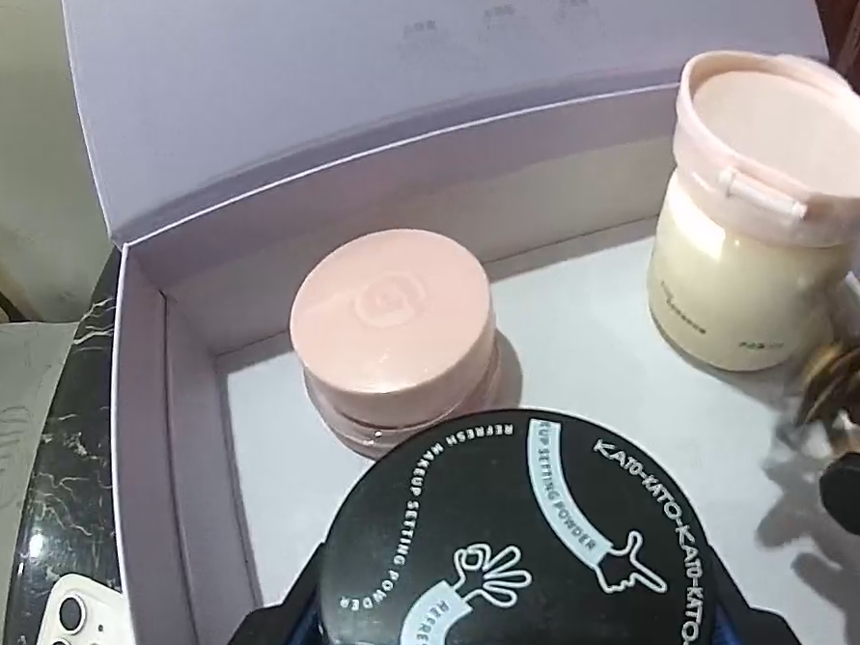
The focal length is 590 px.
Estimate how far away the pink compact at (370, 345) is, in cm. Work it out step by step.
Physical span ≈ 4.8 cm
Edge pixels: (305, 375), (490, 292)
Apparent span = √((490 - 305)² + (375 - 292)²) = 203 px
Depth = focal length × physical span / apparent span = 590 × 4.8 / 203 = 14.0 cm
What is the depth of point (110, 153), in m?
0.115
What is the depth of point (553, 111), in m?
0.144
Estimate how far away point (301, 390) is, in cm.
16.6
